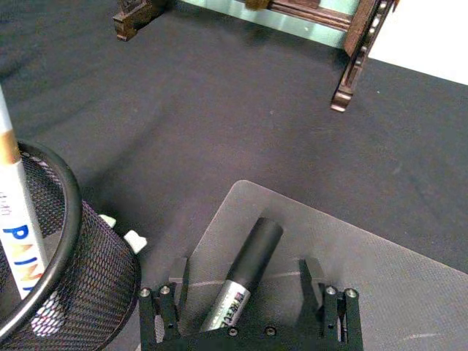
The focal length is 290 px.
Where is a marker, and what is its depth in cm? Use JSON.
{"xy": [249, 266], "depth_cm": 17.1}
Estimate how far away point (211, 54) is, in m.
0.32
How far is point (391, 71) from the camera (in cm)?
30.4
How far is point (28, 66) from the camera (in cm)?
30.2
